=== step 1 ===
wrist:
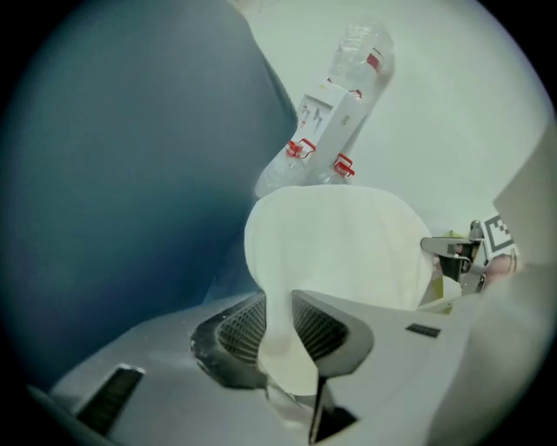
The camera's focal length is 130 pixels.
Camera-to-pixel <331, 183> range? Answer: 71.8 cm
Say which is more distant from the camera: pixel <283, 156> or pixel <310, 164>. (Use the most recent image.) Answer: Pixel <310, 164>
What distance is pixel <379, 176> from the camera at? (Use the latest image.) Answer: 68.2 cm
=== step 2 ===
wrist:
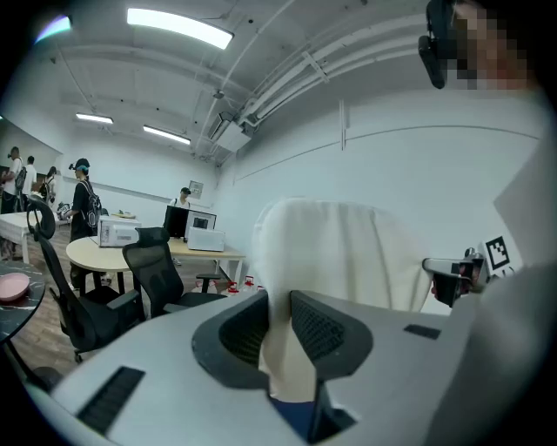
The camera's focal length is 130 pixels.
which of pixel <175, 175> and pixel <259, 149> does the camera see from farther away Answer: Pixel <175, 175>
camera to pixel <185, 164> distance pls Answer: 376.2 cm
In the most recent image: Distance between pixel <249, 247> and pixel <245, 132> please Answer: 219.1 cm
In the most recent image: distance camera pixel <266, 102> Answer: 151.1 cm
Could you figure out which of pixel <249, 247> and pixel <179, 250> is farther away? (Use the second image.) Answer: Pixel <249, 247>
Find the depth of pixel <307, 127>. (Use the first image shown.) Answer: 69.4 cm
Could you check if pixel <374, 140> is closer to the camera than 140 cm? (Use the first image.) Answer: Yes
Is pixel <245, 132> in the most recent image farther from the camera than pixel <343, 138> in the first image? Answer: Yes
